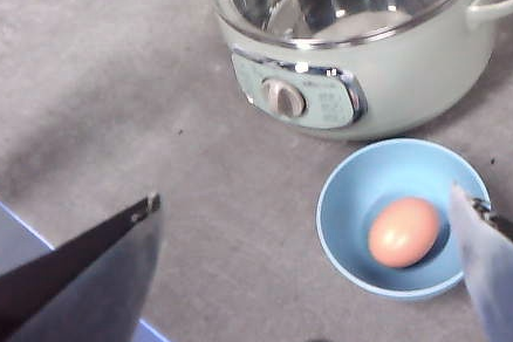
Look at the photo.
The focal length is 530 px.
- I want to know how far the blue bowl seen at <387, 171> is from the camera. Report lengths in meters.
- 0.414 meters
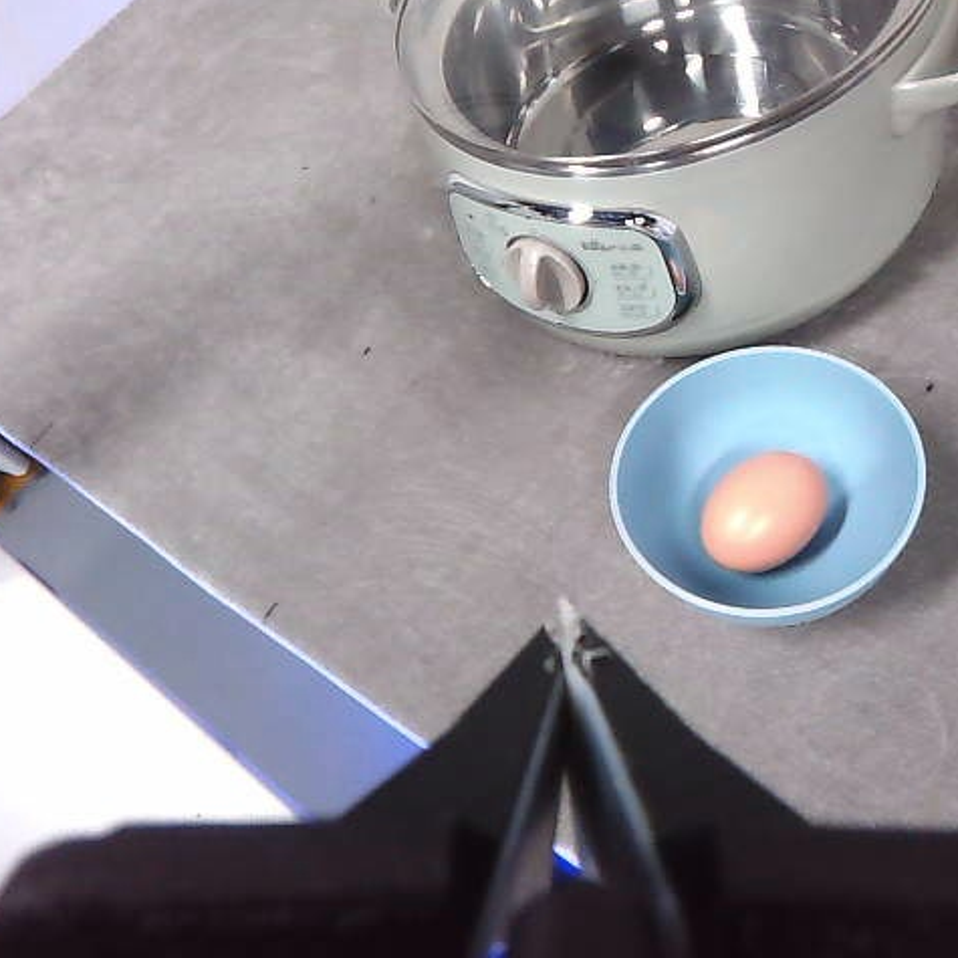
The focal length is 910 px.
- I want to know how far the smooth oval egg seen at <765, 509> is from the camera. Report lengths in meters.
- 0.363 meters
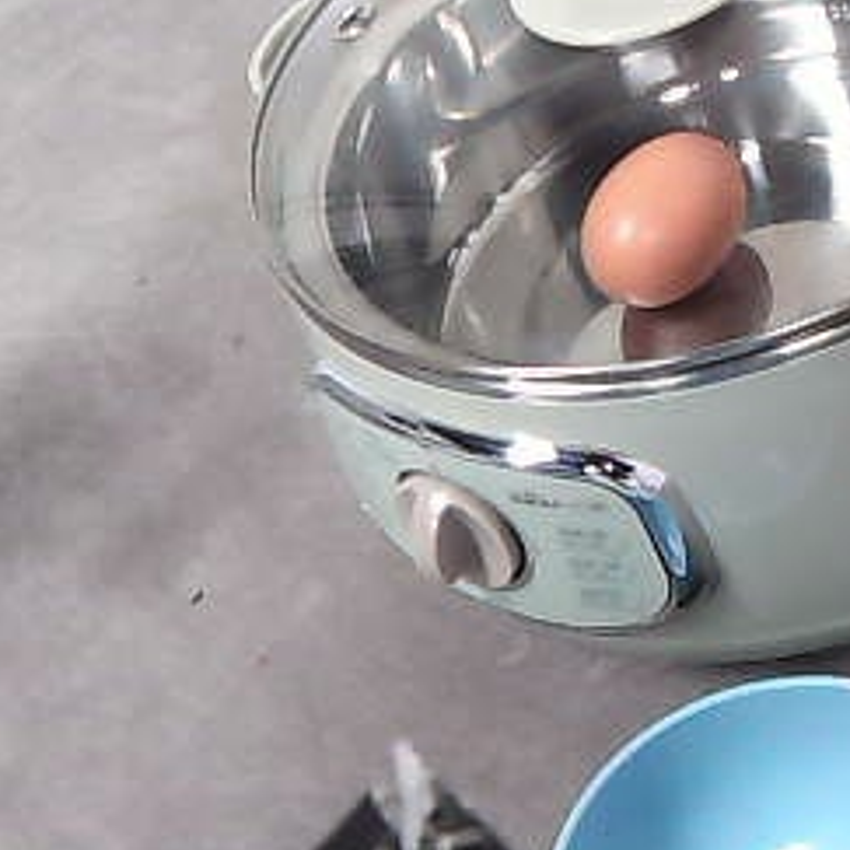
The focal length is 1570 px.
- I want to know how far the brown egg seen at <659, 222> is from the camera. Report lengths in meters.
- 0.455 meters
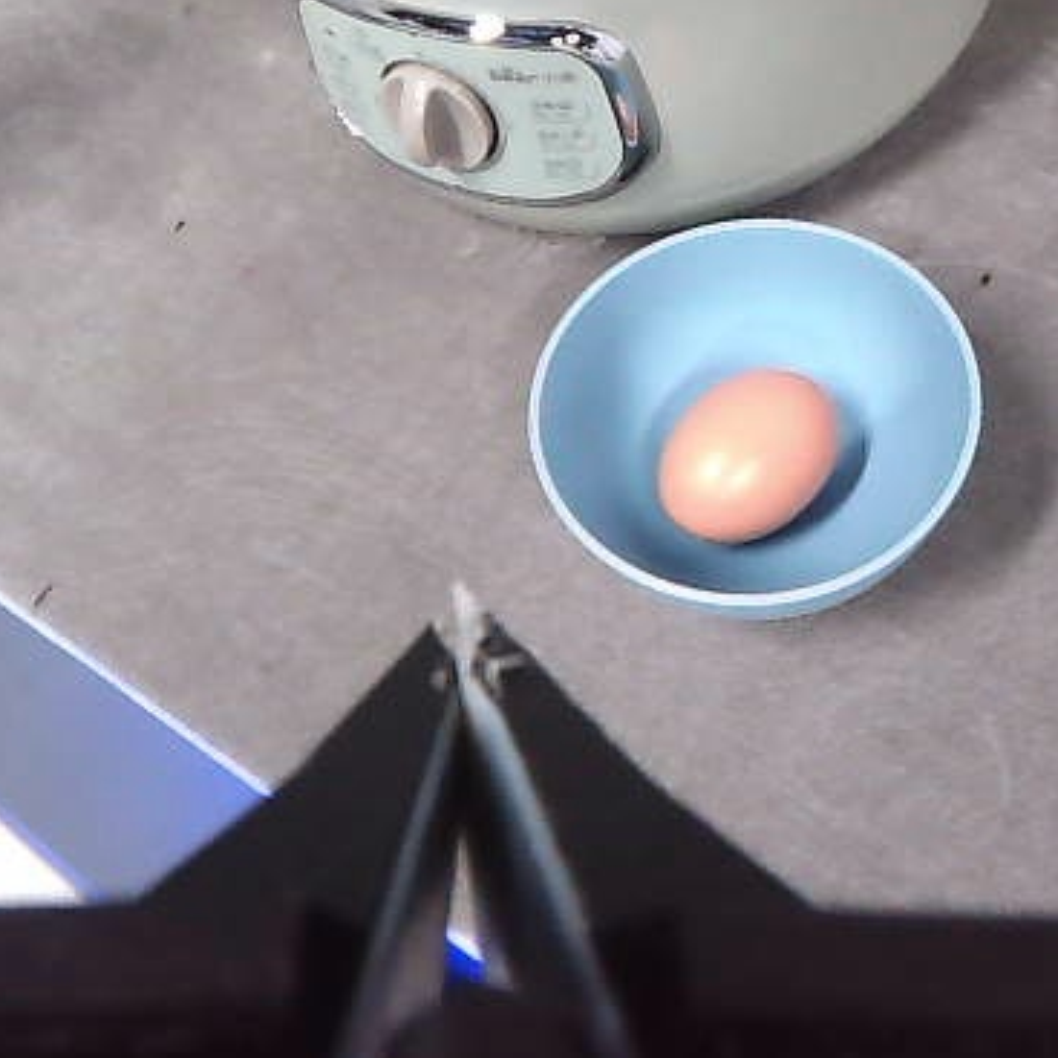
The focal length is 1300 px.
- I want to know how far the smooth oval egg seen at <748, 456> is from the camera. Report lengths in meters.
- 0.363 meters
